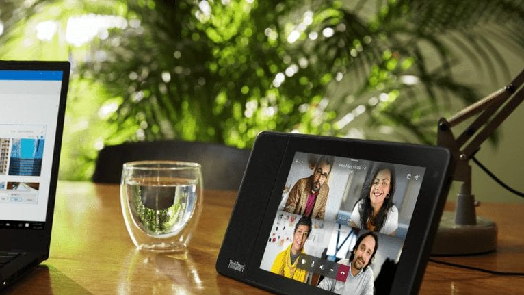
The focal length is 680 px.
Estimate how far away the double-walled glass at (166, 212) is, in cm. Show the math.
Edges: (161, 160), (161, 252)
Physical span ≈ 13.5 cm
Apparent span = 252 - 160 = 92 px
Depth = focal length * physical span / apparent span = 680 * 13.5 / 92 = 99.8 cm
